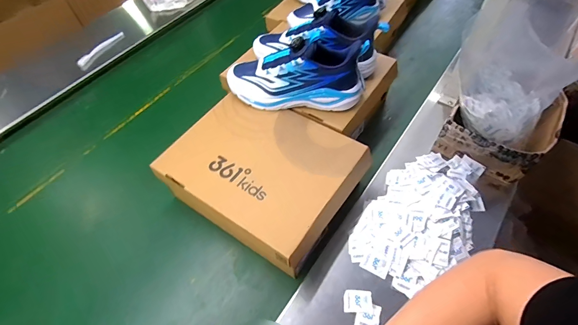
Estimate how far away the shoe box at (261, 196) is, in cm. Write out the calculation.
Edge pixels: (197, 121), (334, 215)
Actual span parallel to the image plane: about 31.8 cm
Span in pixels = sqrt((334 - 197)^2 + (215 - 121)^2) = 166 px
Focal length: about 320 px
Distance from the camera = focal length * actual span / span in pixels = 320 * 31.8 / 166 = 61.3 cm
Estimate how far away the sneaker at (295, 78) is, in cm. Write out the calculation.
Edge pixels: (226, 77), (364, 79)
Actual span parallel to the image plane: about 26.7 cm
Span in pixels = sqrt((364 - 226)^2 + (79 - 77)^2) = 138 px
Distance from the camera = focal length * actual span / span in pixels = 320 * 26.7 / 138 = 61.9 cm
